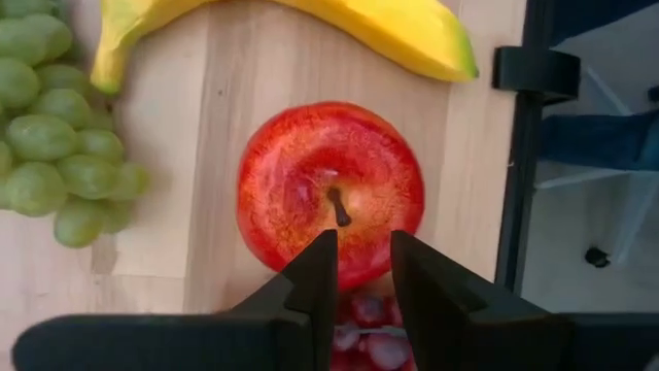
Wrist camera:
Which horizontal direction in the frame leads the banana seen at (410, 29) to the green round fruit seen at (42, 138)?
left
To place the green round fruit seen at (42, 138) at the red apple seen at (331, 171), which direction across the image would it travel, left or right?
right
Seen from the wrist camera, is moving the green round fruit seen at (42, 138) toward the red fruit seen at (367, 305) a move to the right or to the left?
right
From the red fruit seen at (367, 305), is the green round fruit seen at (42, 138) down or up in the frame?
up
